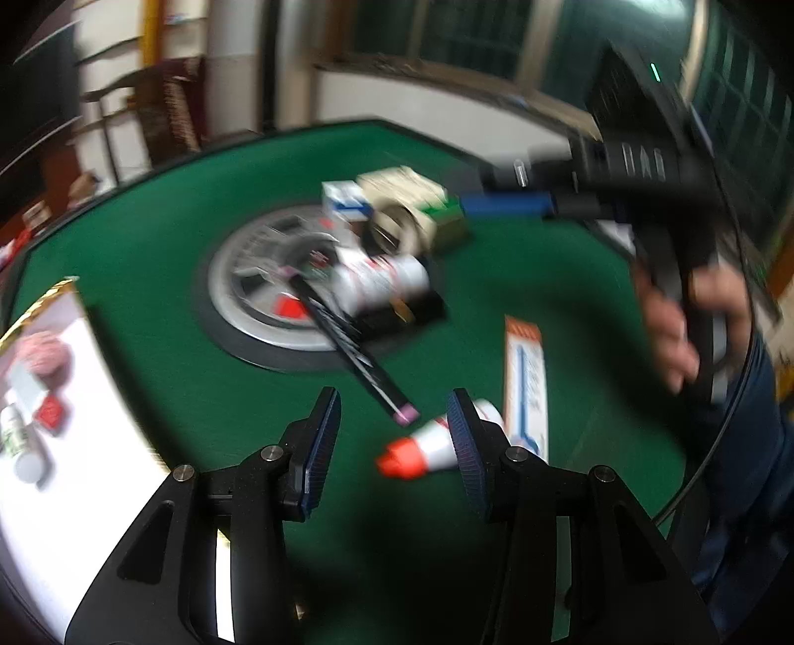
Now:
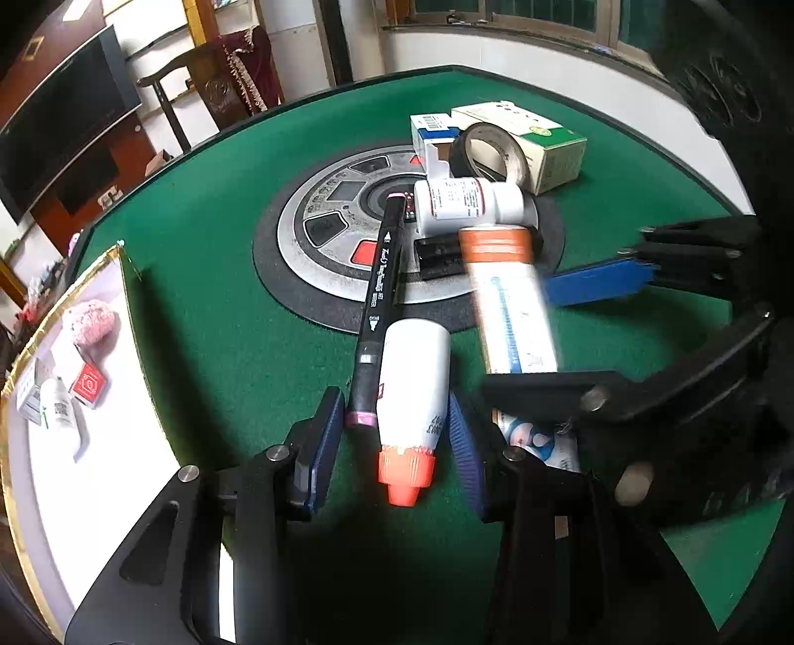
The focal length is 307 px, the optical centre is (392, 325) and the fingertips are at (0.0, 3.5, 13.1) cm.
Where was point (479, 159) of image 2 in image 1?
[380, 225]
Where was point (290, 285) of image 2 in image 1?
[225, 331]
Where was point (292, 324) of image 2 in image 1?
[231, 364]
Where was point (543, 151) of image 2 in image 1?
[434, 225]
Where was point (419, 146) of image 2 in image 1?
[329, 212]
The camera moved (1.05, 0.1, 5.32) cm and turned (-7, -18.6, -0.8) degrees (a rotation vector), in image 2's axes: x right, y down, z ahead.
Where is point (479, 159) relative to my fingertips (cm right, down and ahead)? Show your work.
In image 1: (380, 225)
Lens distortion: too large to triangulate
Depth ≈ 23.4 cm
Right of the camera ≈ 7.6 cm
Down from the camera ≈ -14.6 cm
From the fingertips = (right, down, depth) - fingertips = (7.6, -14.6, 23.4) - (0.0, 3.5, 13.1) = (7.6, -18.1, 10.3) cm
Between the fingers? no
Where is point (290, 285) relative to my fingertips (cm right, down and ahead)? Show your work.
In image 1: (225, 331)
Lens distortion: too large to triangulate
Depth ≈ 17.7 cm
Right of the camera ≈ -6.2 cm
Down from the camera ≈ -2.4 cm
From the fingertips = (right, down, depth) - fingertips = (-6.2, -2.4, 17.7) - (0.0, 3.5, 13.1) = (-6.2, -5.9, 4.6) cm
Between the fingers? no
